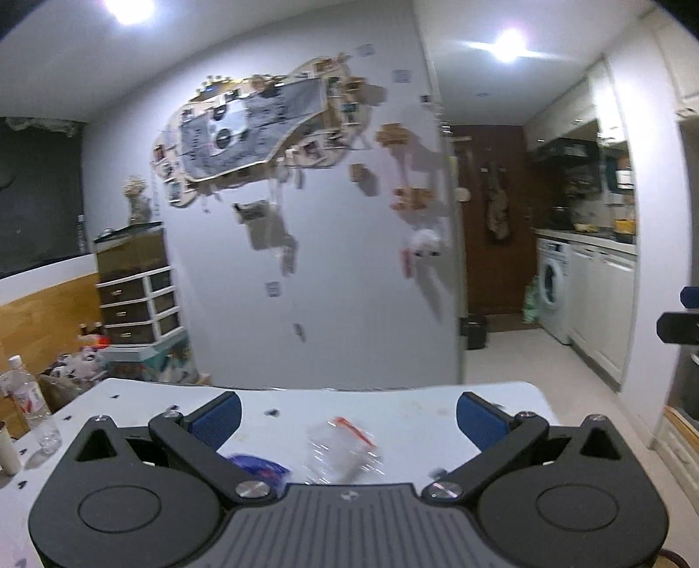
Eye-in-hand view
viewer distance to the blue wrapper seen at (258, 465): 382 millimeters
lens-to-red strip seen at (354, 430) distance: 466 millimeters
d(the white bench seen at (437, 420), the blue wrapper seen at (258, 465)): 309 millimeters
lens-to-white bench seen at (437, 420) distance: 532 millimeters
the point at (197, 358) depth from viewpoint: 1389 millimeters
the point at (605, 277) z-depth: 1576 millimeters
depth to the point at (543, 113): 2015 millimeters
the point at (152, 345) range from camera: 1141 millimeters
